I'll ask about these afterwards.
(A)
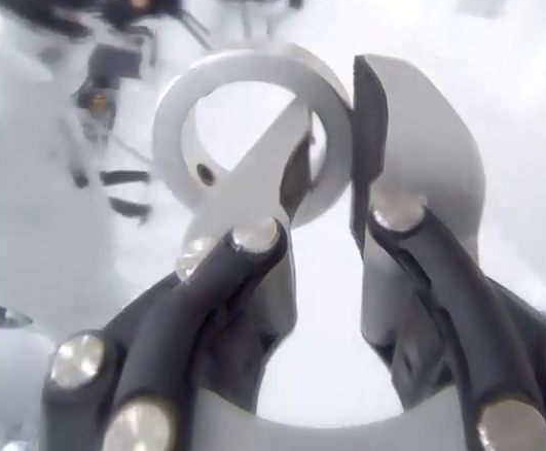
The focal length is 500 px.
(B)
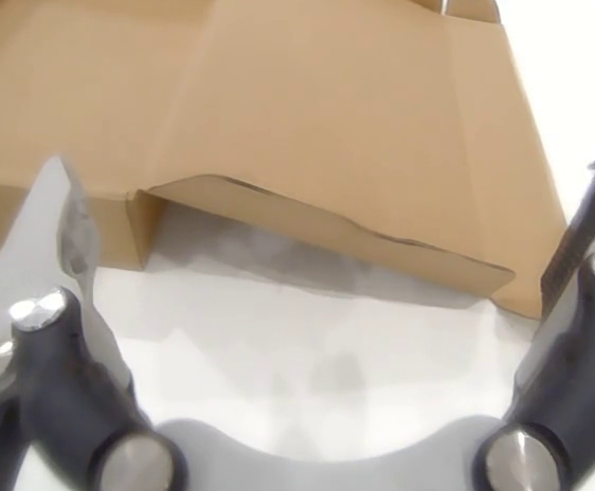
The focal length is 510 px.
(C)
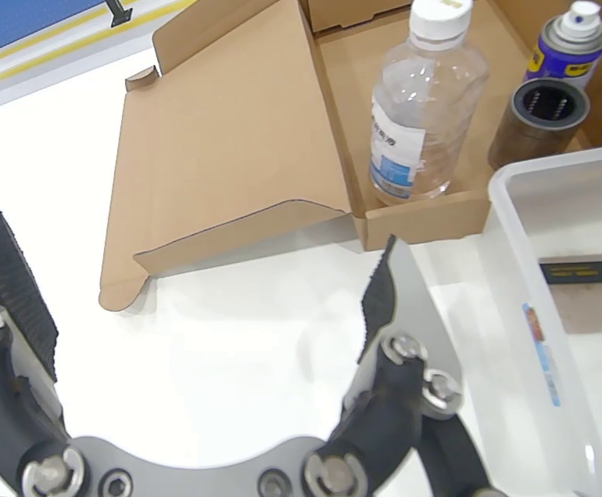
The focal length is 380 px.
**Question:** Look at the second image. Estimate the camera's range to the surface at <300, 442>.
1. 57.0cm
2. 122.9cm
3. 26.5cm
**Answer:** 3. 26.5cm

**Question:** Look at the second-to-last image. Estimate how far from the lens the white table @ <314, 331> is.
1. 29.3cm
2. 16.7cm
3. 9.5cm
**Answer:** 1. 29.3cm

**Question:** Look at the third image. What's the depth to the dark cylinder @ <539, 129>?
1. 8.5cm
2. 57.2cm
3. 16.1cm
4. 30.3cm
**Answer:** 4. 30.3cm

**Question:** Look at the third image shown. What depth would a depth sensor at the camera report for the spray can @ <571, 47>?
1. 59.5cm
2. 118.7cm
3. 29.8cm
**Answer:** 3. 29.8cm

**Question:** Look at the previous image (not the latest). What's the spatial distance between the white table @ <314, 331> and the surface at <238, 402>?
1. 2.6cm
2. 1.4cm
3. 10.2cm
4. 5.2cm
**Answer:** 4. 5.2cm

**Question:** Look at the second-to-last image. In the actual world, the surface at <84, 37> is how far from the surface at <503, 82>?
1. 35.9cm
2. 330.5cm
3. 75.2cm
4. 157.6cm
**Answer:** 1. 35.9cm

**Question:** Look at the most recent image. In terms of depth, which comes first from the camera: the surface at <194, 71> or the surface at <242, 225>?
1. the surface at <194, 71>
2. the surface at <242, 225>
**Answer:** 2. the surface at <242, 225>

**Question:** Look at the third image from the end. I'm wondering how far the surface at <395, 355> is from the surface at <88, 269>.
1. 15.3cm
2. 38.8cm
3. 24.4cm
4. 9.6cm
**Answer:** 2. 38.8cm

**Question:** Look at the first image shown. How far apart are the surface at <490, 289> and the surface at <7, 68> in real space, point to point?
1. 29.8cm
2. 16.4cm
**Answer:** 1. 29.8cm

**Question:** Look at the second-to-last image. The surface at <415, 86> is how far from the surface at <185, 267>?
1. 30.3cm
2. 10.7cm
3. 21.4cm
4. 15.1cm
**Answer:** 3. 21.4cm

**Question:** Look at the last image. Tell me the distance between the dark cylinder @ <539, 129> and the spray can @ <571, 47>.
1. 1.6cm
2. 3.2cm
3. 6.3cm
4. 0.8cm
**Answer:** 3. 6.3cm

